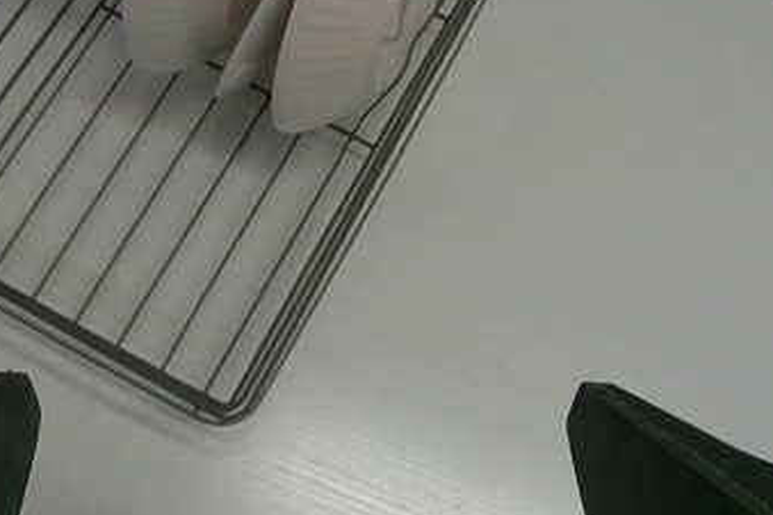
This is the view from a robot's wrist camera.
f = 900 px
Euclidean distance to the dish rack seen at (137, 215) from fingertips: 0.45 m
